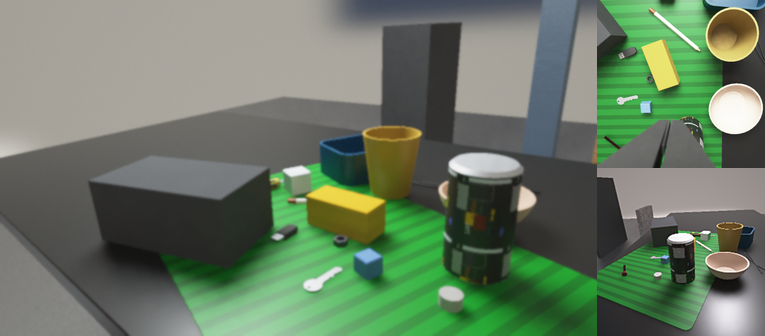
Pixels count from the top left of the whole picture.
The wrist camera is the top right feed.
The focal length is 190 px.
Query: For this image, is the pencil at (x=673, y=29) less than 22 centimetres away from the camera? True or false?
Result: False.
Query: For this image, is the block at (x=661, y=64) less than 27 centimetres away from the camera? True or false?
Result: False.
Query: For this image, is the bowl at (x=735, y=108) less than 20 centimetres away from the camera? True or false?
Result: False.
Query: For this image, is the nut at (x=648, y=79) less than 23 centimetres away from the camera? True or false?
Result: False.
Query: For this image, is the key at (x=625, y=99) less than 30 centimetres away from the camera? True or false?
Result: False.
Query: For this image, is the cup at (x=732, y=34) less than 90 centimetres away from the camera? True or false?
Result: True.
